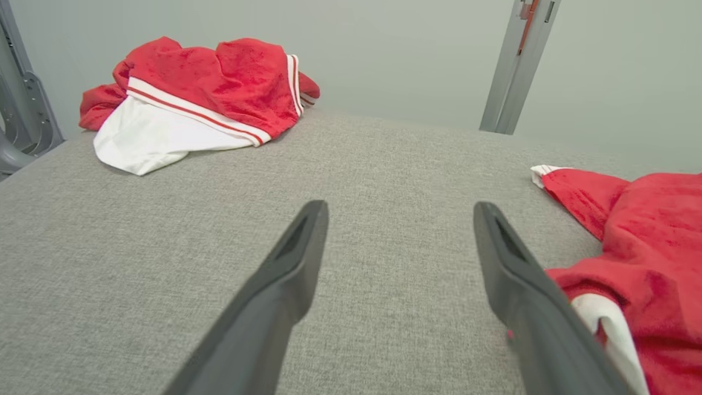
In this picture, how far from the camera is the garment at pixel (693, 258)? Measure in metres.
0.202 metres

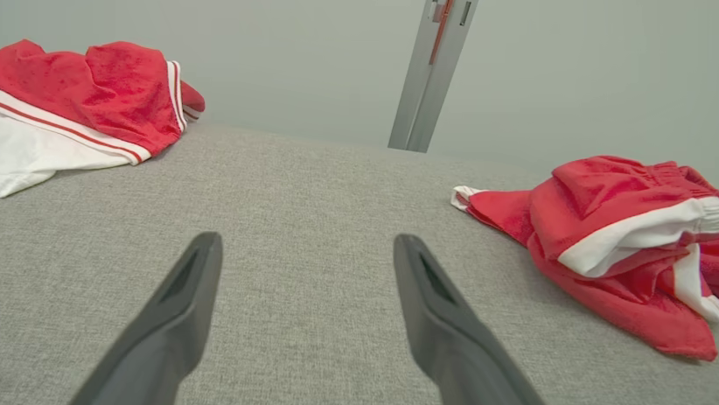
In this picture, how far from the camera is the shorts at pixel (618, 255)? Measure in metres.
0.275 metres

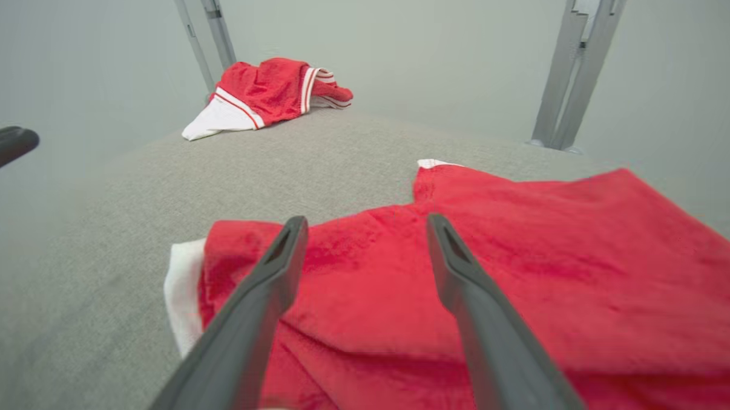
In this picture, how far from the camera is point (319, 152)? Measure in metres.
0.350 metres

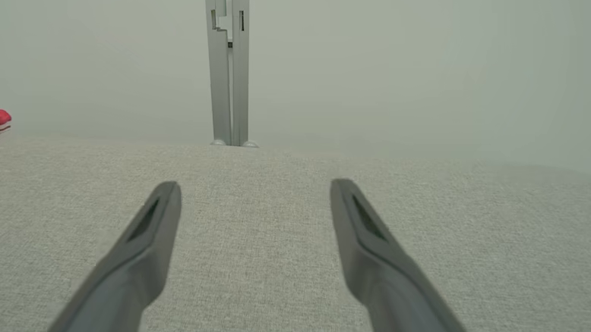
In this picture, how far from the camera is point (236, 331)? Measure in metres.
0.233 metres

